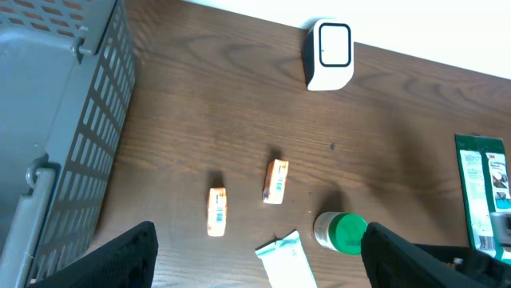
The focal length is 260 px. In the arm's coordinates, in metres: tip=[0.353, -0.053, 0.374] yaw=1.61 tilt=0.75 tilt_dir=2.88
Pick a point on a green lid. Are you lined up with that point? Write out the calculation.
Green lid: pixel (348, 225)
Spot straight below the gripper: (198, 215)
Error right in the image ≈ 0.240 m
Error up in the image ≈ -0.013 m
Image right, in the arm's axes = (cos(yaw), sin(yaw)) = (cos(1.61), sin(1.61)) = (-0.039, 0.999)
Image up, in the arm's axes = (-sin(yaw), cos(yaw)) = (-0.999, -0.039)
Move = error right × image right + error up × image up = 0.240 × (-0.039, 0.999) + (-0.013) × (-0.999, -0.039) = (0.004, 0.240) m
Target = tip + move = (0.353, -0.053) + (0.004, 0.240) = (0.357, 0.187) m
Length of the move = √(0.004² + 0.240²) = 0.240 m
Lined up (within 0.02 m)? 0.240 ≥ 0.02, so no
